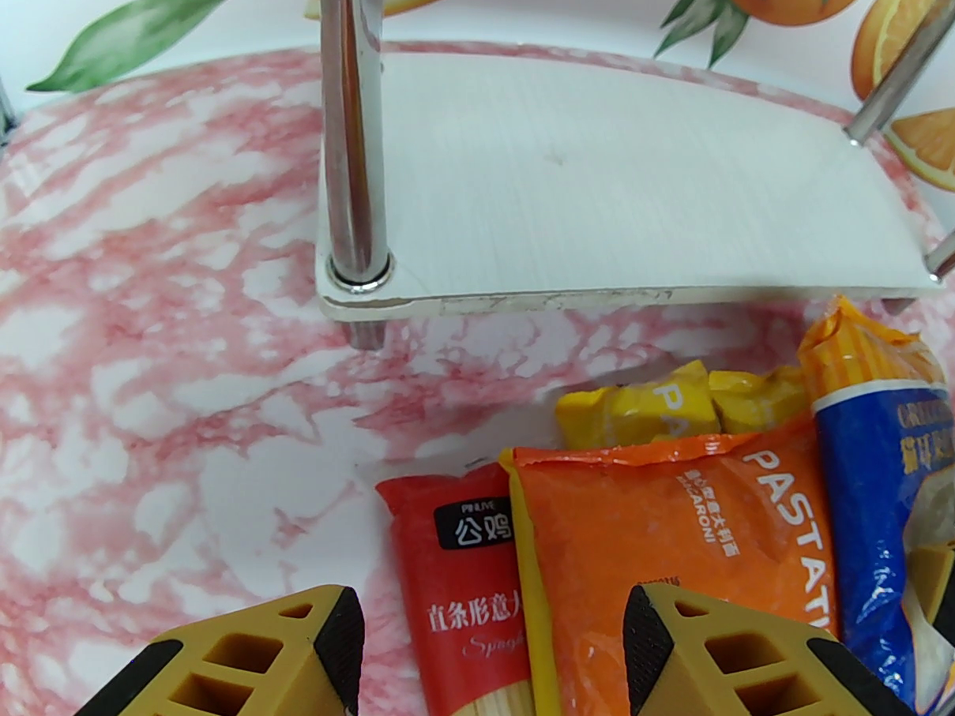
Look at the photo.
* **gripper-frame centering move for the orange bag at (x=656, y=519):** 6.9 cm to the right and 5.7 cm down
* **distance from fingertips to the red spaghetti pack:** 12.8 cm
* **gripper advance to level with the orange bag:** 7.1 cm
